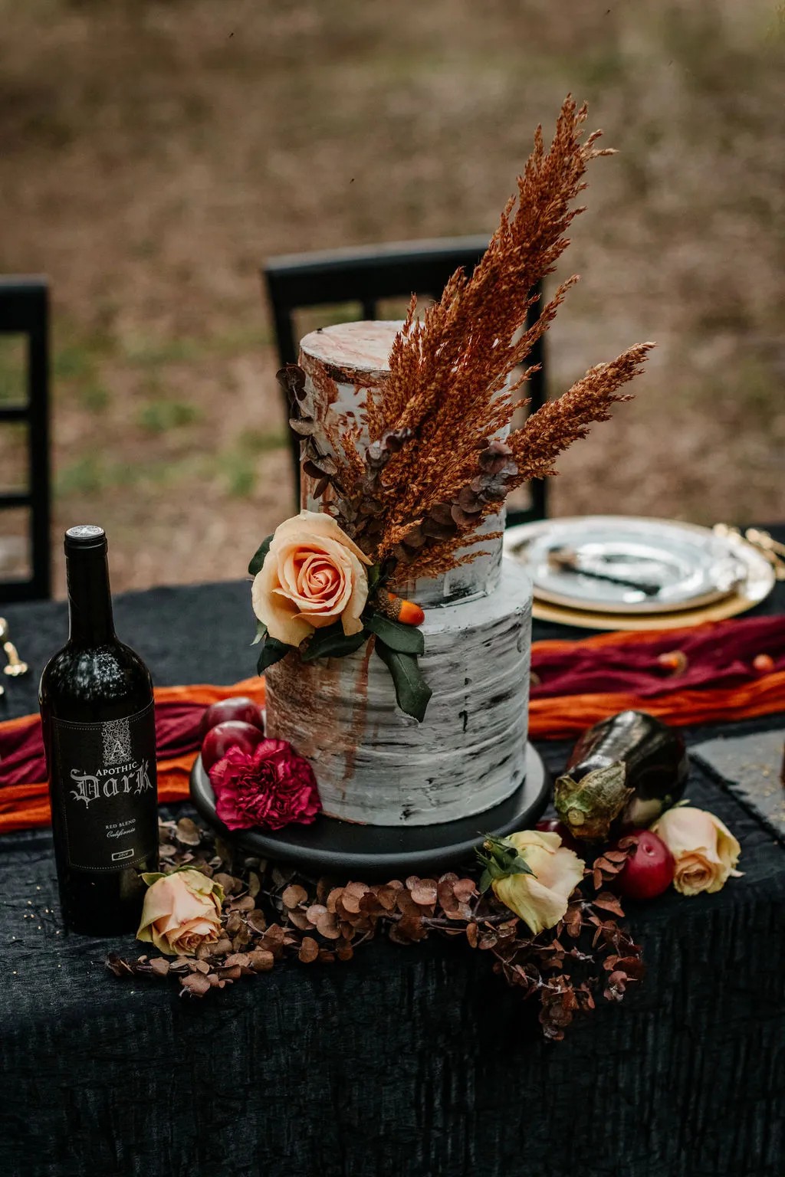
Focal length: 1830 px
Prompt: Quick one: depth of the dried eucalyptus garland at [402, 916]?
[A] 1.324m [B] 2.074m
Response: [A] 1.324m

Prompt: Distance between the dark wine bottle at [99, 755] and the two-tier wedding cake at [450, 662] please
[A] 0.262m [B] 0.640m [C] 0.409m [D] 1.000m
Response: [A] 0.262m

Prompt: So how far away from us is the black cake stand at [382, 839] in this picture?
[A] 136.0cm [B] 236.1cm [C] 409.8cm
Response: [A] 136.0cm

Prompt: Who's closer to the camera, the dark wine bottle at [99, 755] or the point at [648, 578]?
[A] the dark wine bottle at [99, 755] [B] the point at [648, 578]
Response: [A] the dark wine bottle at [99, 755]

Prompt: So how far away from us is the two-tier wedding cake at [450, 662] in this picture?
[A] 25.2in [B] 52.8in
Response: [B] 52.8in

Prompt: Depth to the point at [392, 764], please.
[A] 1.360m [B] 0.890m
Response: [A] 1.360m

